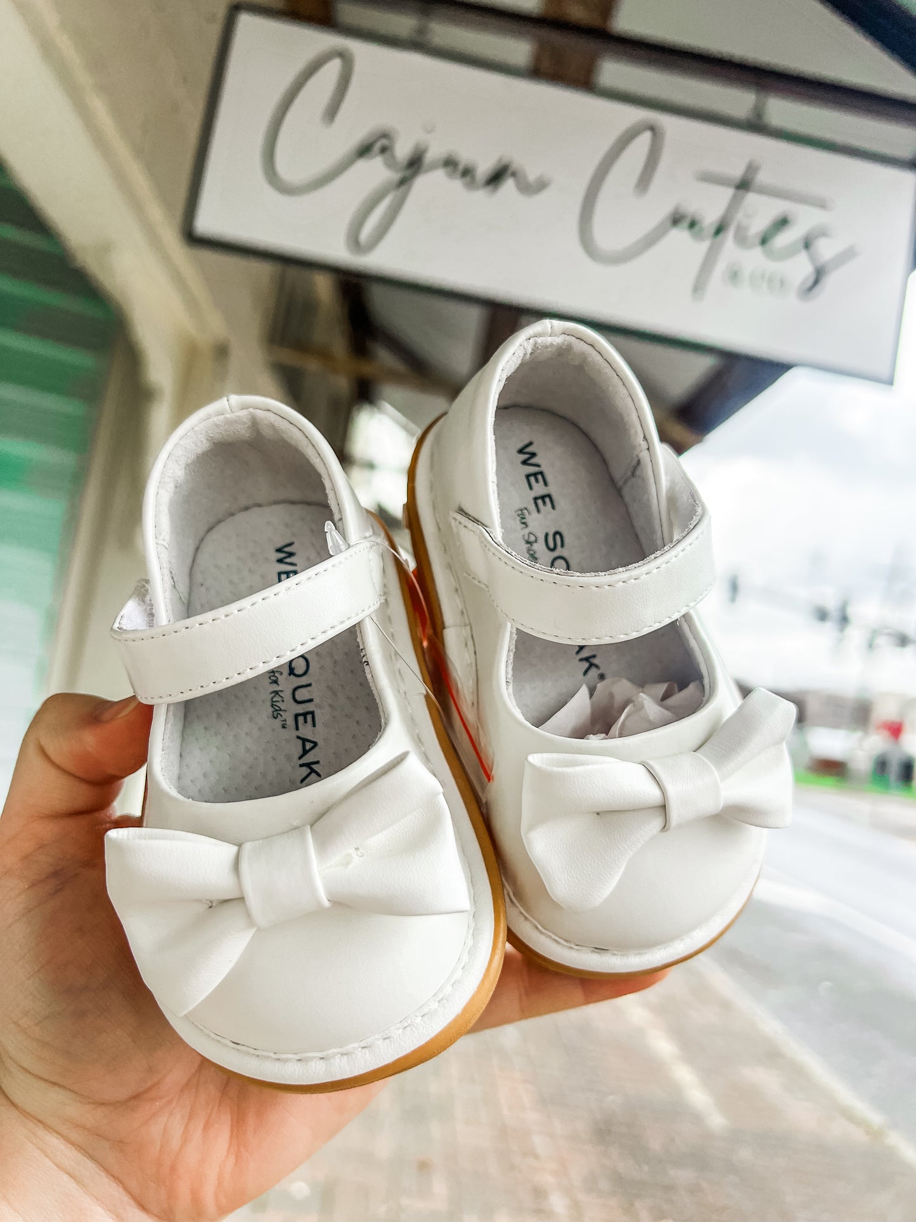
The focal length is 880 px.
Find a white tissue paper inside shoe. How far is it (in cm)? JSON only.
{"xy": [623, 709], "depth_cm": 19.2}
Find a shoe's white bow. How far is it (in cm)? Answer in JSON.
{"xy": [281, 879], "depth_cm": 14.3}
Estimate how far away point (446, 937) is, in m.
0.159
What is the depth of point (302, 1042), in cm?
14.9
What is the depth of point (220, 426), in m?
0.196
